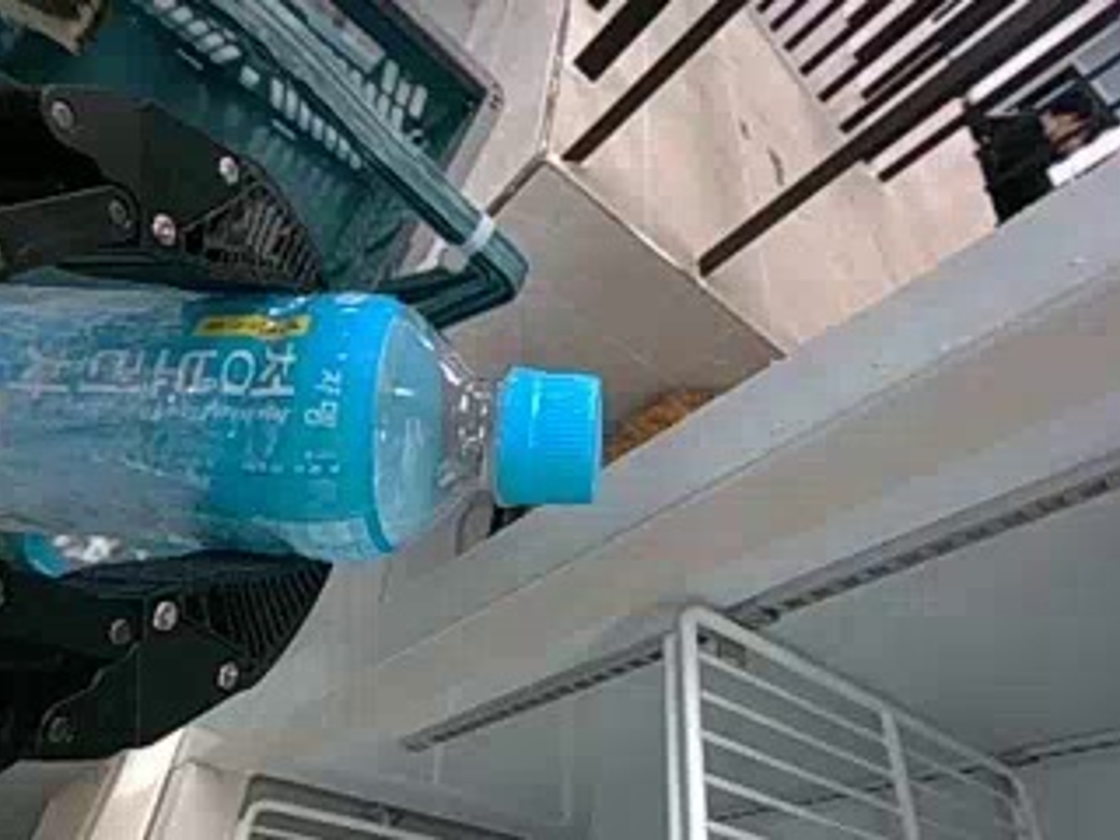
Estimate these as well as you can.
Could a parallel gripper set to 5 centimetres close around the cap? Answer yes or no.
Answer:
yes
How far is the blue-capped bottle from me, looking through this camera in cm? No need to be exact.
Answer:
~17 centimetres
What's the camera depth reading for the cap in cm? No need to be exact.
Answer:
~18 centimetres
